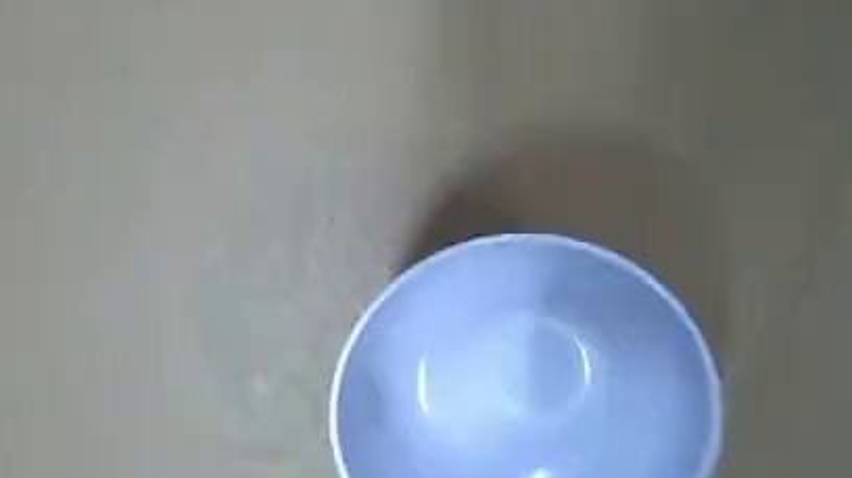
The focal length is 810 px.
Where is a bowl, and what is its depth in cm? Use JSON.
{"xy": [525, 405], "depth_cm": 32.7}
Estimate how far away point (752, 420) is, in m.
0.34
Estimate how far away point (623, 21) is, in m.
0.30
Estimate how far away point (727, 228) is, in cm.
31.5
